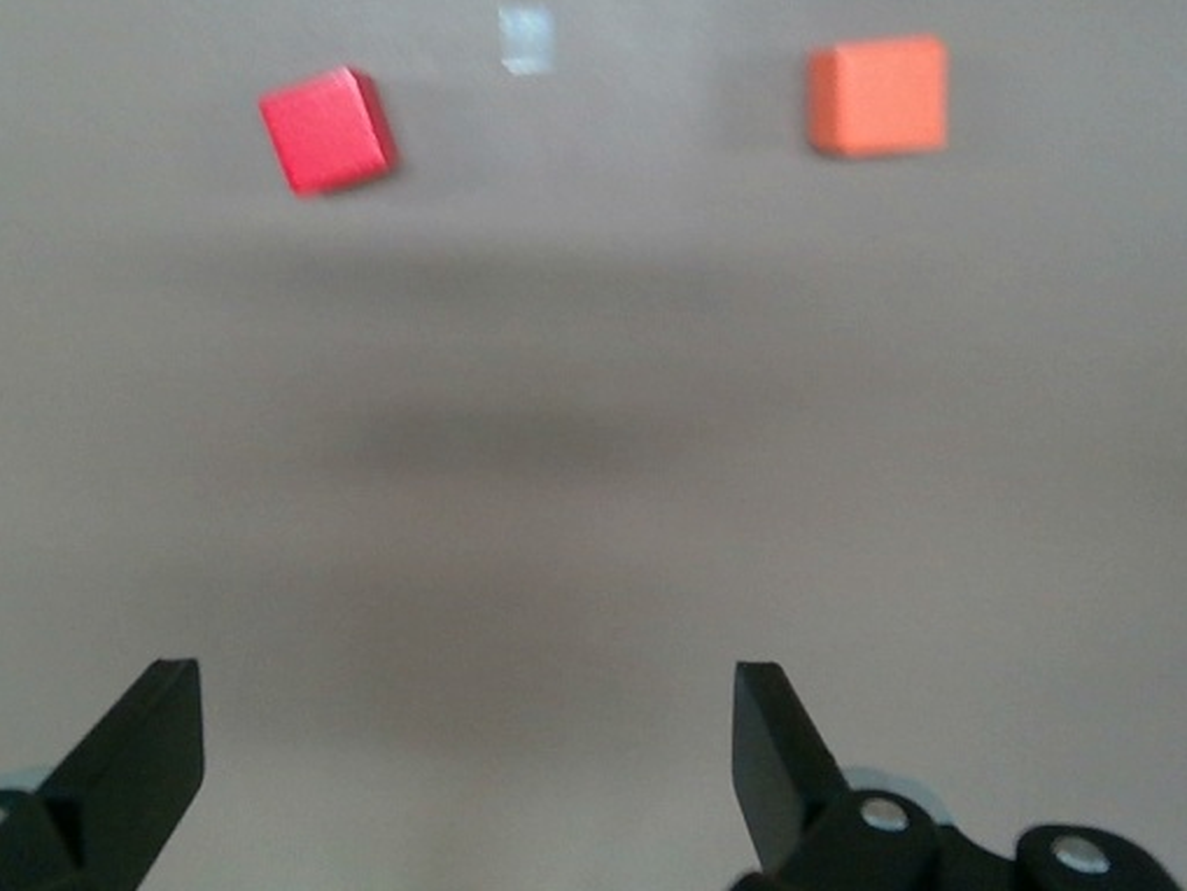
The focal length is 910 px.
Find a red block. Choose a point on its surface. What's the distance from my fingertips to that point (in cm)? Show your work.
Where the fingertips would meet: at (470, 683), depth ≈ 16.4 cm
Red block: at (325, 122), depth ≈ 43.8 cm
Ahead = object depth - fingertip depth = 43.8 - 16.4 = 27.4 cm
Right of the fingertips ≈ -8.8 cm
Down from the fingertips ≈ -16.8 cm
Distance = √(ahead² + right² + down²) = √(27.4² + (-8.8)² + (-16.8)²) = 33.3 cm
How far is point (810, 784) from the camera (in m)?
0.114
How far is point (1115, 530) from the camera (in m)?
0.545
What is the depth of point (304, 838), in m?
0.601
